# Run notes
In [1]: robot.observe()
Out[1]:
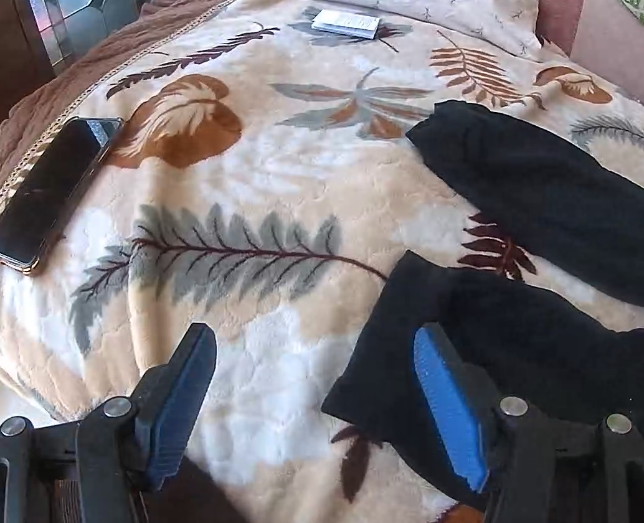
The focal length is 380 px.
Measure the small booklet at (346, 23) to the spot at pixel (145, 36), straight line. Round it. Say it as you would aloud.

twenty-seven centimetres

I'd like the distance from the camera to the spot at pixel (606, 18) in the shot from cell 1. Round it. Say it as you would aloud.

forty-one centimetres

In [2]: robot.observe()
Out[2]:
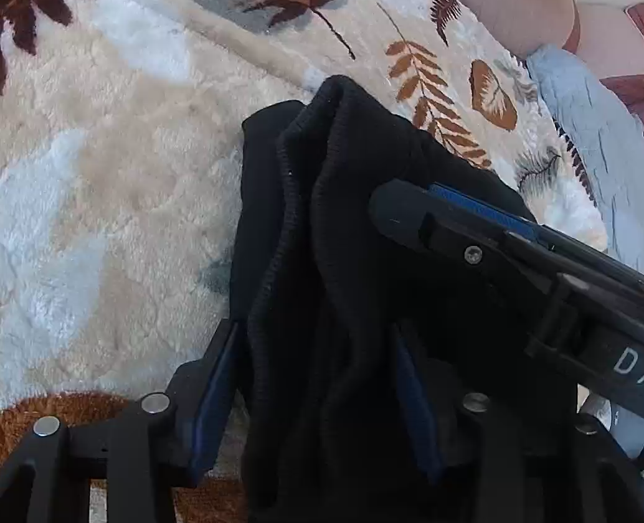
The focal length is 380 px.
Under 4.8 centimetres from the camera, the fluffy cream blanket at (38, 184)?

no

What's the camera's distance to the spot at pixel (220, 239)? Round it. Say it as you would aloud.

twelve centimetres

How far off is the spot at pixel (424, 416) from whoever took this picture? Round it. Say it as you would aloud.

eight centimetres

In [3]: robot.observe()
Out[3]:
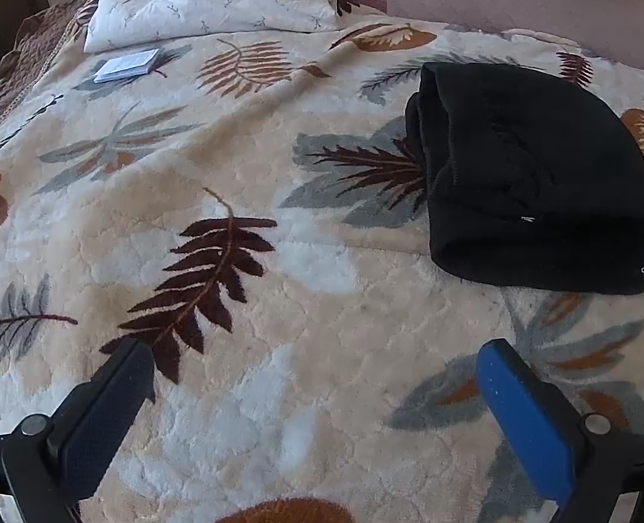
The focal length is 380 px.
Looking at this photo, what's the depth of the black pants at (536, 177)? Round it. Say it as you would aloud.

nineteen centimetres

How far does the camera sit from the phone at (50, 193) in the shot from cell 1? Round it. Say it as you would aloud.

twenty-five centimetres

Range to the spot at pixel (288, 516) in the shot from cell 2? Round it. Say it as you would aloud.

ten centimetres

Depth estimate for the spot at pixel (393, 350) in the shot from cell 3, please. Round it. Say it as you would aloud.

nineteen centimetres

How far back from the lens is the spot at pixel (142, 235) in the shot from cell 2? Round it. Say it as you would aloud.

eleven centimetres

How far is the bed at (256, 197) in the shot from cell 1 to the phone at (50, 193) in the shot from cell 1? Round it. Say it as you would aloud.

seventeen centimetres

